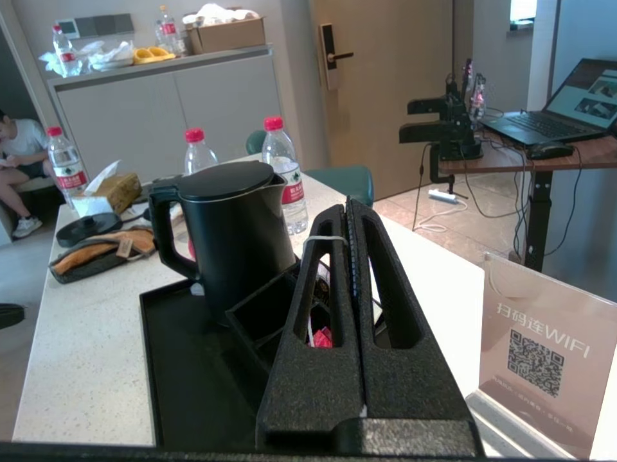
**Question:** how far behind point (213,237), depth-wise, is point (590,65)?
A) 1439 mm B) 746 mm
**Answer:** B)

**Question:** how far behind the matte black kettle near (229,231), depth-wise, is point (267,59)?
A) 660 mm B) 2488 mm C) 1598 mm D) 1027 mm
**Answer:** C)

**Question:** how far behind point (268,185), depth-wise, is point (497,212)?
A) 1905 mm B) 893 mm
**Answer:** A)

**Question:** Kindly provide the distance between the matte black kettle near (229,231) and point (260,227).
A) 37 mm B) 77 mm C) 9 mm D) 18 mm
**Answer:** A)

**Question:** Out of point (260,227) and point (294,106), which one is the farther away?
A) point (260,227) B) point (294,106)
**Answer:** B)

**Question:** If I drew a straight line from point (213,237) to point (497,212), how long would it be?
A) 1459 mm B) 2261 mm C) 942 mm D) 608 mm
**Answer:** B)

